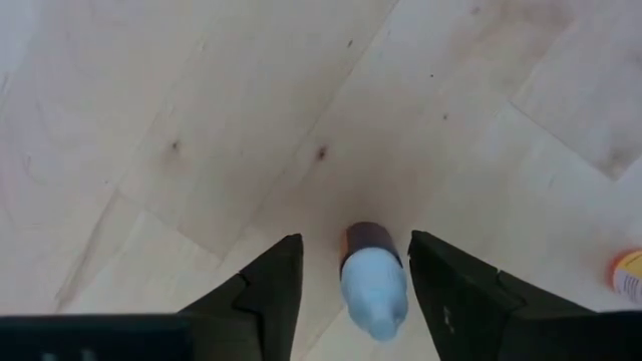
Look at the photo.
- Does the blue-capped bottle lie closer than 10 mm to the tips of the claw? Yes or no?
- no
